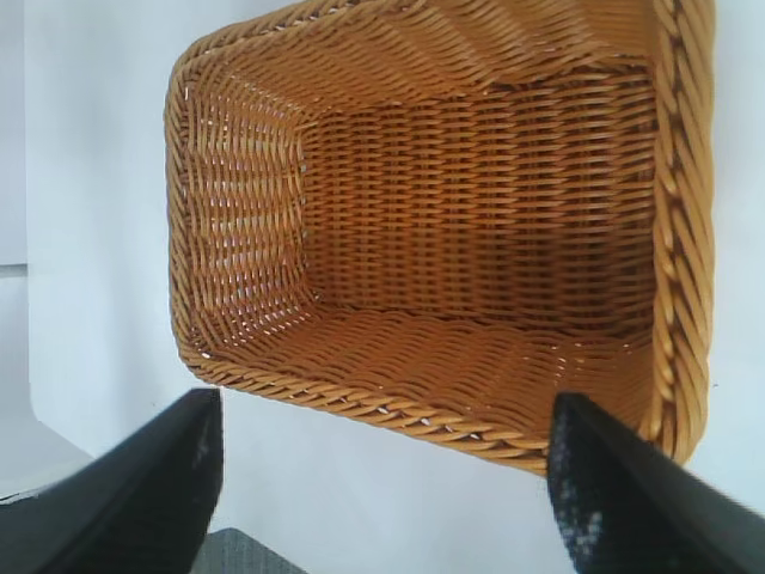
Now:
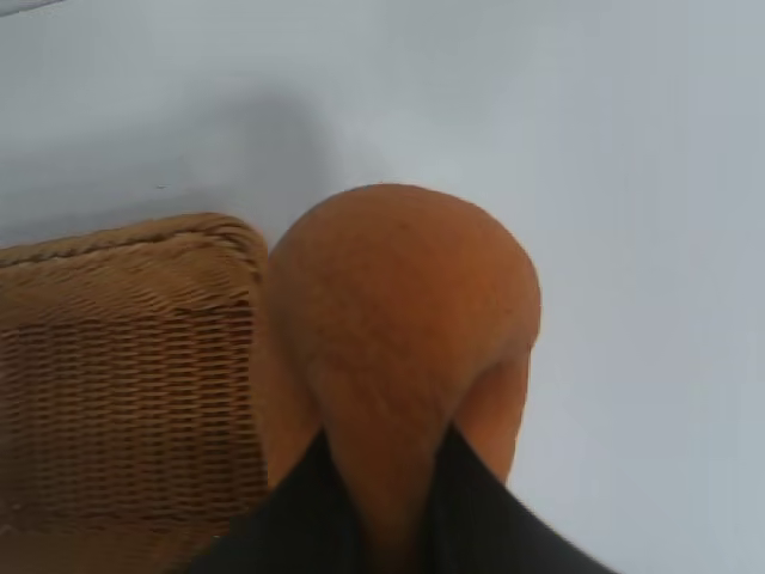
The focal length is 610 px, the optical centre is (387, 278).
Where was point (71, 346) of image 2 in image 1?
[375, 134]
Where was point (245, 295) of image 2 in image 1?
[593, 58]
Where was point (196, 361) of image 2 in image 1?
[518, 148]
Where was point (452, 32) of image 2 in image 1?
out of view
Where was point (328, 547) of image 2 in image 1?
on the gripper
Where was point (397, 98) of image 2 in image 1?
out of view
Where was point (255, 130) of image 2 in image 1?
out of view
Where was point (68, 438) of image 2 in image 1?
[372, 230]
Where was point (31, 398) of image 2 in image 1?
[336, 189]
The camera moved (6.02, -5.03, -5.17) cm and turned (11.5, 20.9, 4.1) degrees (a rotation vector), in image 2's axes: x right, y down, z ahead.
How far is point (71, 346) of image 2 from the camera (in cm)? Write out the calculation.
Match in image 1: (375, 134)
Lens distortion: small
Without the rotation = (375, 134) rotated by (-11.5, -20.9, -4.1) degrees = (137, 264)
Shift in y = 264 - 346 = -82 px
Pixels from centre = 264 - 278 = -14 px
Depth = (focal length * move down - pixels from centre * move ahead) / shift = (610 * (-5.03) - (-14) * (-5.17)) / (-82) = (-3068.3 - 72.38) / (-82) = -3140.68 / (-82) = 38.3 cm
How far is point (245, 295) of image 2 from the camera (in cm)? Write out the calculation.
Match in image 1: (593, 58)
Lens distortion: small
Without the rotation = (593, 58) rotated by (-11.5, -20.9, -4.1) degrees = (348, 192)
Shift in x = 348 - 245 = 103 px
Pixels from centre = 348 - 387 = -39 px
Depth = (focal length * move right - pixels from centre * move ahead) / shift = (610 * 6.02 - (-39) * (-5.17)) / 103 = (3672.2 - 201.63) / 103 = 3470.57 / 103 = 33.7 cm
